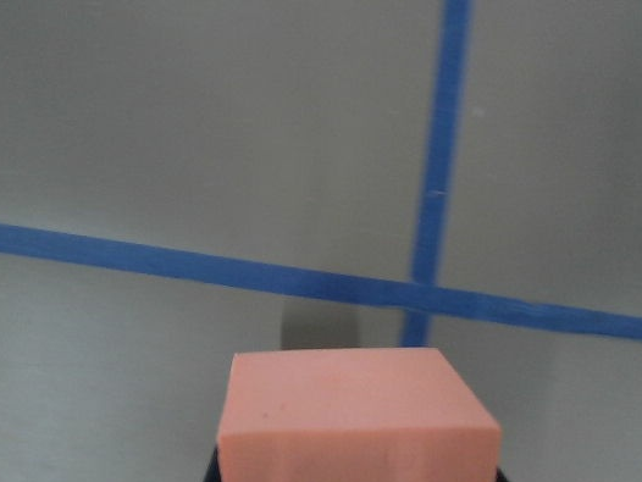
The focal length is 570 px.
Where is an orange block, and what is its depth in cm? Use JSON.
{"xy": [357, 452], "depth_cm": 11.5}
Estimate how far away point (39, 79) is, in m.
0.192
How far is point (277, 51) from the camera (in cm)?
19.4
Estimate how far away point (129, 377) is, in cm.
19.9
